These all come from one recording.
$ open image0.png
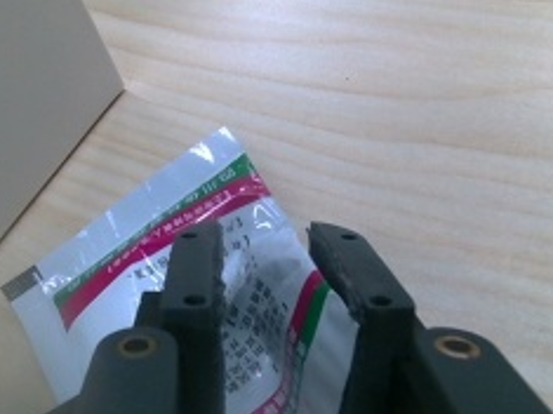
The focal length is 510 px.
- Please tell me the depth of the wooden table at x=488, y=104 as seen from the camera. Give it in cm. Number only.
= 13.8
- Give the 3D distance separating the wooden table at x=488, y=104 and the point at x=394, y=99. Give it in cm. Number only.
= 2.3
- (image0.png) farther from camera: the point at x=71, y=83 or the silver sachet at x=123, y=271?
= point at x=71, y=83
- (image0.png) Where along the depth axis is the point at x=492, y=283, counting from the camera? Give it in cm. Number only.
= 11.2
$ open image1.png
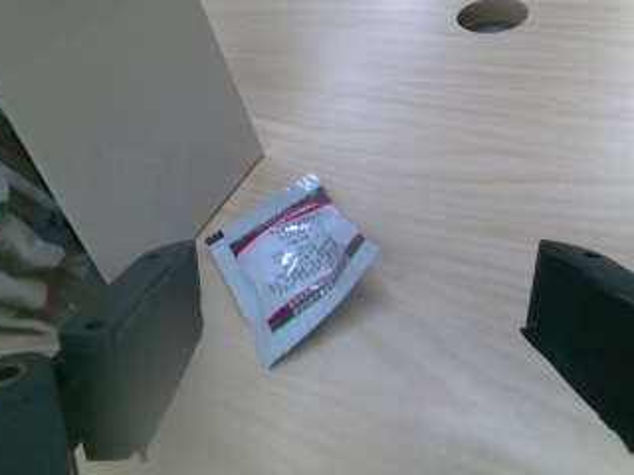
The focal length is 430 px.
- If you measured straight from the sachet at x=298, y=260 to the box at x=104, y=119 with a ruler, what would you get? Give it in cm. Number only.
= 10.2
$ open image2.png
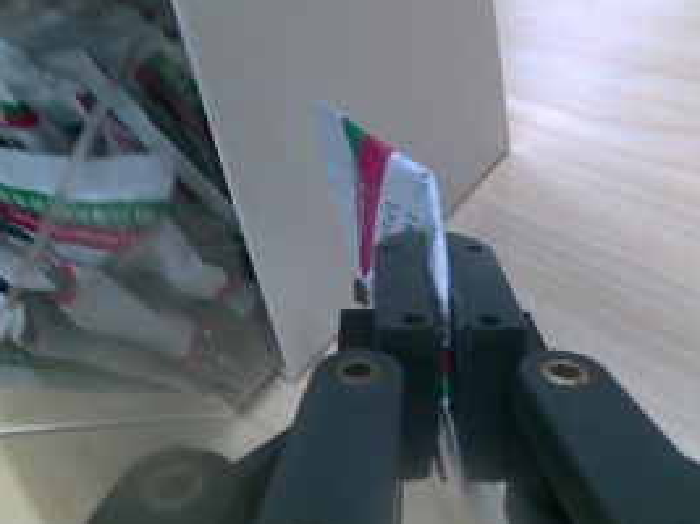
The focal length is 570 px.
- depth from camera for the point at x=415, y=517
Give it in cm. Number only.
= 15.7
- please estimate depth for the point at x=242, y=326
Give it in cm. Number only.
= 17.5
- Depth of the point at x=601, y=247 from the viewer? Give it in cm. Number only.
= 18.7
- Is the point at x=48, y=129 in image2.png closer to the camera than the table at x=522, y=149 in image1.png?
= yes
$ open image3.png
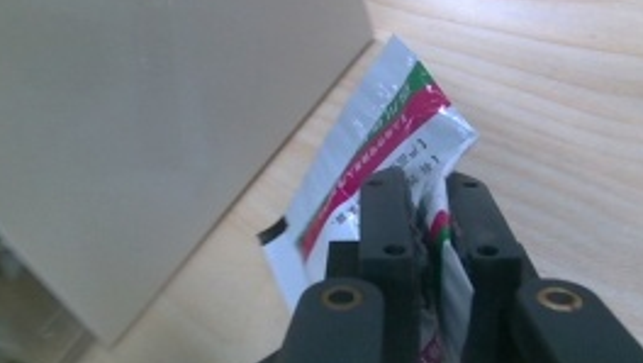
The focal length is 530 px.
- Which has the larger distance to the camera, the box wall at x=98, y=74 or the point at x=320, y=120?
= point at x=320, y=120
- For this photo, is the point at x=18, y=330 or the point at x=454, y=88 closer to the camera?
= point at x=18, y=330
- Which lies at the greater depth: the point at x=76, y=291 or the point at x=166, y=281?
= point at x=166, y=281
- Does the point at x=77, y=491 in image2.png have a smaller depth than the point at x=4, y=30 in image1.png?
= no
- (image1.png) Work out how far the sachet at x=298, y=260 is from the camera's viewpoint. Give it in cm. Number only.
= 20.6
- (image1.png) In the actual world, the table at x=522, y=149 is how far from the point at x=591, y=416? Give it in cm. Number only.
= 13.6
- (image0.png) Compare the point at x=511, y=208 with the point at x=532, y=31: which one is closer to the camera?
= point at x=511, y=208
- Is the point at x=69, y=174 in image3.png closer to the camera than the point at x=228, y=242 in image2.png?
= yes
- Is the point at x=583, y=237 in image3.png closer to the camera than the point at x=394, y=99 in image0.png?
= yes
